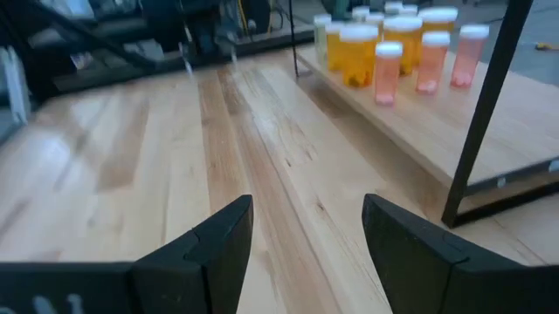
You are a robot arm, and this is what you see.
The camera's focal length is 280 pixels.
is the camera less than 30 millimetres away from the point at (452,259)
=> No.
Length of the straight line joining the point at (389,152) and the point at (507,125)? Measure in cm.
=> The distance is about 11.0 centimetres.
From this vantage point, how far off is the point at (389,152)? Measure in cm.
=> I'd estimate 32.3 centimetres.
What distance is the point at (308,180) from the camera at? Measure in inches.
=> The depth is 11.9 inches.
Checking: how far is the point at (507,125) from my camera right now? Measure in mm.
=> 260 millimetres, roughly.
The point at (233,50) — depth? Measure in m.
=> 0.671 metres or so.
